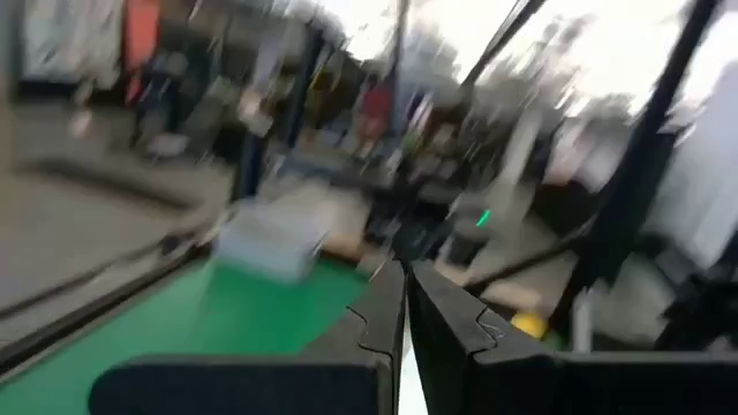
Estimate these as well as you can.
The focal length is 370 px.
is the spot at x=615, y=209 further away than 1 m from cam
no
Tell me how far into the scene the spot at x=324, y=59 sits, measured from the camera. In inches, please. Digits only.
45.9
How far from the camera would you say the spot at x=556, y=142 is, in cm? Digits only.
334.4
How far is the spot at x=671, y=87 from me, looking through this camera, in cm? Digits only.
63.5
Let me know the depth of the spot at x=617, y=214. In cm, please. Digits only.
70.2
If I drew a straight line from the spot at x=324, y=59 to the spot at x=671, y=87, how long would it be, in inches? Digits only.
35.1
